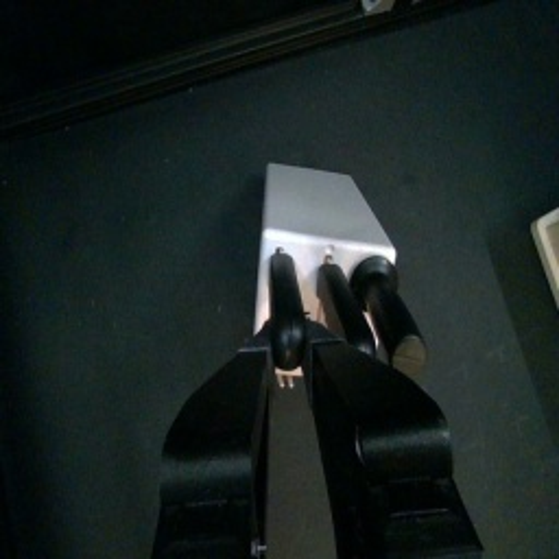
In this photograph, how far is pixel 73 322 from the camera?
295mm

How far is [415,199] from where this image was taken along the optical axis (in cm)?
32.8

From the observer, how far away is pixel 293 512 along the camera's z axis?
0.969ft

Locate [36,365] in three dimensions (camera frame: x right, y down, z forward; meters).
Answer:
(-0.209, 0.054, 0.290)

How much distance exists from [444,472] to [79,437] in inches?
12.05

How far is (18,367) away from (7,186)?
12.1 centimetres

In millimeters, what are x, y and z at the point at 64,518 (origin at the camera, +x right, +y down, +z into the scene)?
(-180, 148, 282)

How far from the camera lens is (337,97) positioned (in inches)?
13.01

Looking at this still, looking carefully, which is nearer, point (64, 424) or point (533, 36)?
point (64, 424)

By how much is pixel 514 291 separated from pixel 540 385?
7.0cm

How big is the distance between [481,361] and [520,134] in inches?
7.00

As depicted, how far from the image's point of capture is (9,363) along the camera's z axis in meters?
0.288

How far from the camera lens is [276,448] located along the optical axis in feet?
0.980

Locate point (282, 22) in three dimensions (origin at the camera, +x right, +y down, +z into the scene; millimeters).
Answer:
(2, -183, 320)

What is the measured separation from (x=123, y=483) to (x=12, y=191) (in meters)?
0.217

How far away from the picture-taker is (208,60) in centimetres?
31.7

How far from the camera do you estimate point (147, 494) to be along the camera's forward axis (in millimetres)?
288

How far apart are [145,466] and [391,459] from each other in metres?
0.275

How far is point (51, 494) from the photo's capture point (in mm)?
283
